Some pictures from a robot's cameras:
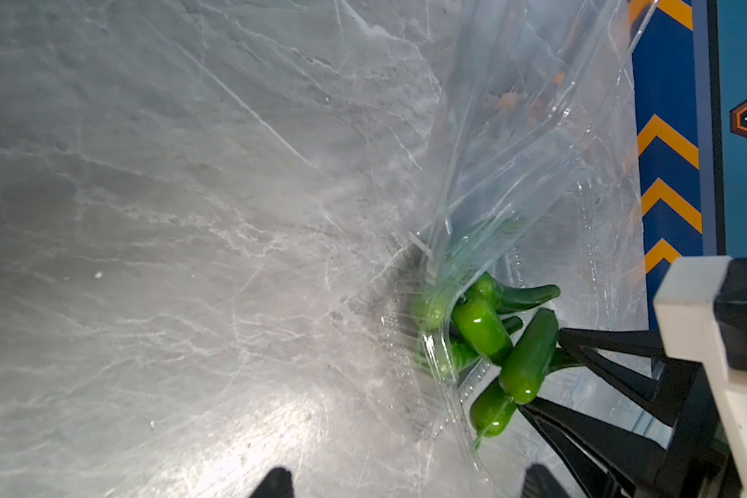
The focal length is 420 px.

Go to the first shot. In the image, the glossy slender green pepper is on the right.
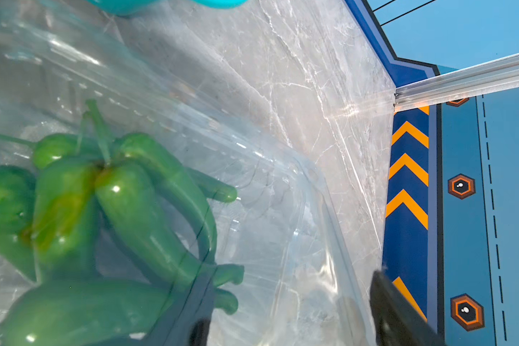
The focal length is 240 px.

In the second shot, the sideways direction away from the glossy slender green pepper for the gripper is right.
